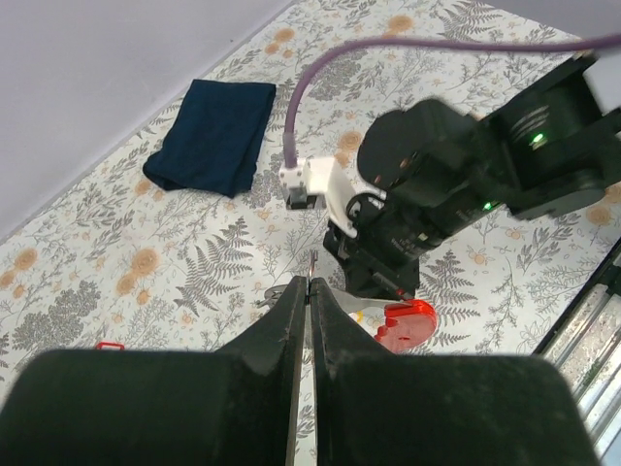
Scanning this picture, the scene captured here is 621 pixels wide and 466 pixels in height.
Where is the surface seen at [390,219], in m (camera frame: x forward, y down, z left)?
(0.315, -0.015, -0.065)

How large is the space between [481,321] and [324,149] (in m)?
0.334

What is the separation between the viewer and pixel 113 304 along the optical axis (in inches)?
21.44

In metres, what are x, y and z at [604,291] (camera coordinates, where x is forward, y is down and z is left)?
(0.434, 0.062, -0.340)

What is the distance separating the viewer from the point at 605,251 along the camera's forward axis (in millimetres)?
453

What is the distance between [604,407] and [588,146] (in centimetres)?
32.0

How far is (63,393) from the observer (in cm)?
3.3

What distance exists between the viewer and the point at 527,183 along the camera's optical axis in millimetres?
247

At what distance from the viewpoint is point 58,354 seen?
35mm

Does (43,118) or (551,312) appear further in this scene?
(43,118)

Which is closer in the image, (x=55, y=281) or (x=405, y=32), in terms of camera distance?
(x=55, y=281)

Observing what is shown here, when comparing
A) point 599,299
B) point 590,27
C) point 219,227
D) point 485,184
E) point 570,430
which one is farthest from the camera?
point 590,27

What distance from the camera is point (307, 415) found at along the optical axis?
436mm

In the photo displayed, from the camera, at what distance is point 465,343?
43.8 cm

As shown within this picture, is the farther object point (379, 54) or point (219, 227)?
point (379, 54)

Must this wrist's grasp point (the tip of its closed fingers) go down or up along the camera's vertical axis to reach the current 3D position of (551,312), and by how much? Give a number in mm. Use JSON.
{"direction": "down", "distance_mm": 68}

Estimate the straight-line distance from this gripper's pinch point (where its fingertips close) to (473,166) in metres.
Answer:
0.154

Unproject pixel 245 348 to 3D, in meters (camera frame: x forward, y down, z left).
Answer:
(0.081, 0.023, 0.014)

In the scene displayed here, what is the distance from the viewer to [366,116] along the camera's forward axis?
1.995ft

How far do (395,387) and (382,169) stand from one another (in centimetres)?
22.8

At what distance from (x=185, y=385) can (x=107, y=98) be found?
2.437 feet

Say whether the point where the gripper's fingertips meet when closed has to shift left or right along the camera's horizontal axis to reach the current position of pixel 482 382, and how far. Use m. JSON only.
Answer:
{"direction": "right", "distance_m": 0.019}

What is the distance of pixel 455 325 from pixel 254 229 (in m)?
0.300

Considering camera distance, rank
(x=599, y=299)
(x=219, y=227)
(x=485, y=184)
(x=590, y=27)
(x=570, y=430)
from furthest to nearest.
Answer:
(x=590, y=27)
(x=219, y=227)
(x=599, y=299)
(x=485, y=184)
(x=570, y=430)

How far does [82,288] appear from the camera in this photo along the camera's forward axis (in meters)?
0.566

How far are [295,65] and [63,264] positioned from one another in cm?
51.9

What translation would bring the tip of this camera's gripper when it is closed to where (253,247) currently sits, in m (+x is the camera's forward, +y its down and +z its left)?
(0.394, -0.006, 0.081)
